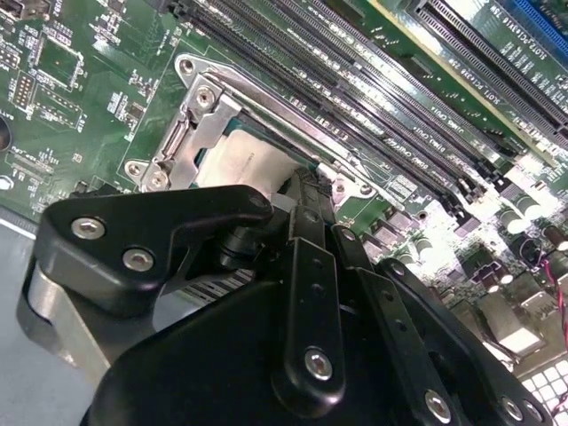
Point column 505, row 98 lies at roughly 13 cm from the camera.
The distance from the camera to point column 487, row 198 is 15 cm.
As far as I can tell, point column 560, row 109 is 13 cm from the camera.
Measured point to point, point column 560, row 109 and point column 235, row 328 are 15 cm apart.
As far as I can tell, point column 535, row 287 is 17 cm from the camera.
